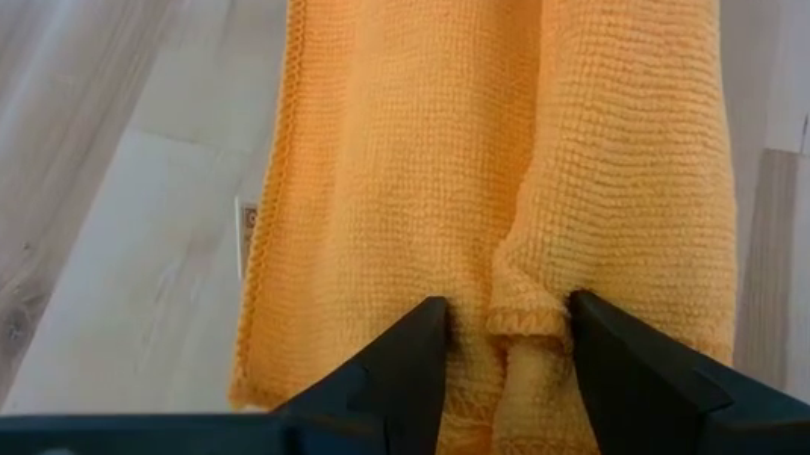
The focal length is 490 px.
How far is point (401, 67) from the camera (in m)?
0.12
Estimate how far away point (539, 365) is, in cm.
9.8
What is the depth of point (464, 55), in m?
0.12
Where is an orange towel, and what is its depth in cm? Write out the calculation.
Location: (501, 168)
Edges: (258, 225), (732, 225)
Apparent span = 732 - 258 = 474 px
Physical span ~ 10.6 cm
Distance = focal length * physical span / apparent span = 490 * 10.6 / 474 = 11.0 cm
